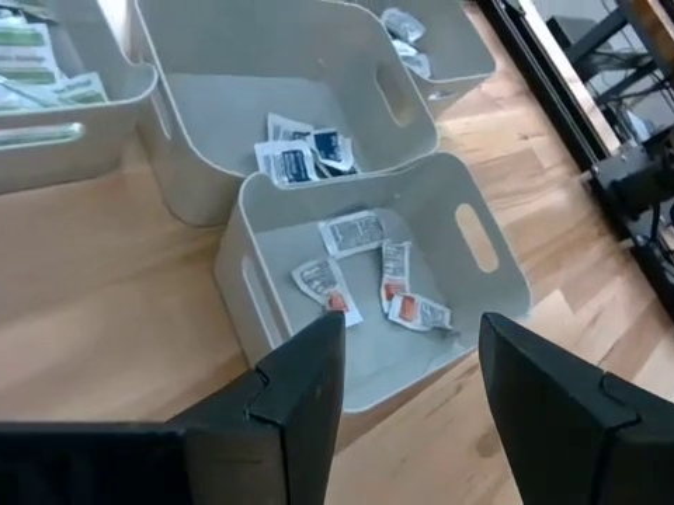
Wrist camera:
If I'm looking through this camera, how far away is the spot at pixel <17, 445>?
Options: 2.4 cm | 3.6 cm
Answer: 3.6 cm
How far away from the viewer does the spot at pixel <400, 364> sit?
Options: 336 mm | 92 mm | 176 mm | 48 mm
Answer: 336 mm
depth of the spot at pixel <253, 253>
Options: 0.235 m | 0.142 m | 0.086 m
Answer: 0.235 m
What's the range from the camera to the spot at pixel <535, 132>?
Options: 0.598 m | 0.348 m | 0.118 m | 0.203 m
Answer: 0.598 m
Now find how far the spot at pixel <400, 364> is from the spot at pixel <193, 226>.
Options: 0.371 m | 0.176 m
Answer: 0.176 m
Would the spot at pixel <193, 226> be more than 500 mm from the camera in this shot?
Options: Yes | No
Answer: No
